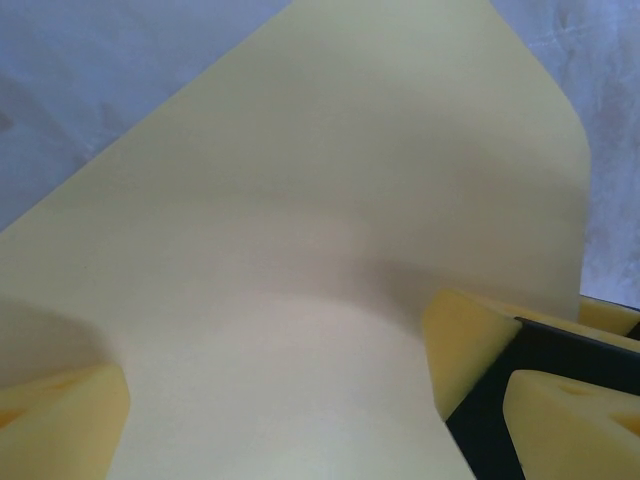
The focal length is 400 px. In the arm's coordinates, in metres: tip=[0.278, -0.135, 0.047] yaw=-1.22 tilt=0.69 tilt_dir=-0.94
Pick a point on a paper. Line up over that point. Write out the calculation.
Paper: pixel (378, 152)
Where the gripper would land: (240, 327)
Error right in the image ≈ 0.055 m
Error up in the image ≈ 0.052 m
Image right, in the arm's axes = (cos(yaw), sin(yaw)) = (cos(-1.22), sin(-1.22)) = (0.344, -0.939)
Image up, in the arm's axes = (-sin(yaw), cos(yaw)) = (0.939, 0.344)
Move = error right × image right + error up × image up = 0.055 × (0.344, -0.939) + 0.052 × (0.939, 0.344) = (0.068, -0.034) m
Target = tip + move = (0.278, -0.135) + (0.068, -0.034) = (0.346, -0.169) m
Length of the move = √(0.068² + (-0.034)²) = 0.076 m
Lined up to begin with (within 0.02 m)? 0.076 ≥ 0.02, so no
